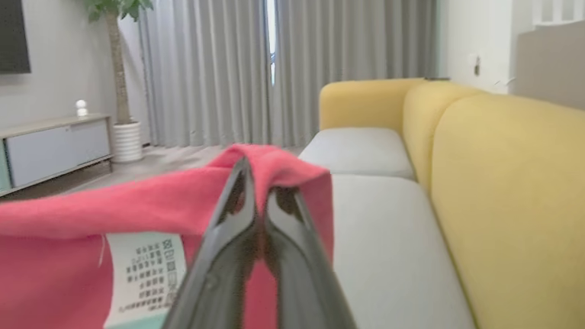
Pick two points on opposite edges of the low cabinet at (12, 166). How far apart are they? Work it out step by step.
Physical span ≈ 36.9 cm
Endpoints: (6, 130), (17, 189)
Span in the image = sqrt((17 - 6)^2 + (189 - 130)^2) = 60 px
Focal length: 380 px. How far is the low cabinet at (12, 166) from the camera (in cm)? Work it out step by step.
Depth = focal length * physical span / span in the image = 380 * 36.9 / 60 = 233.7 cm
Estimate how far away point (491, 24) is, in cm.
168.6
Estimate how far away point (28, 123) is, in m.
2.72
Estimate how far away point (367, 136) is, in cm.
221.4
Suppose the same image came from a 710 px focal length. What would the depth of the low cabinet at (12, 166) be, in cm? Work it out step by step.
Depth = focal length * physical span / span in the image = 710 * 36.9 / 60 = 436.6 cm
